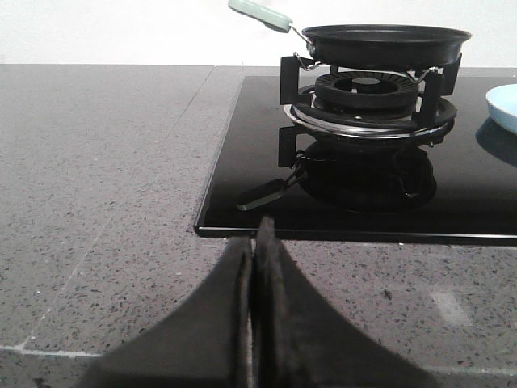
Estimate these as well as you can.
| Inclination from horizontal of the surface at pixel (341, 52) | 71° |
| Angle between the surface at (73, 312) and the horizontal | 0° |
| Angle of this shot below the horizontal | 30° |
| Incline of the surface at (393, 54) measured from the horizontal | 73° |
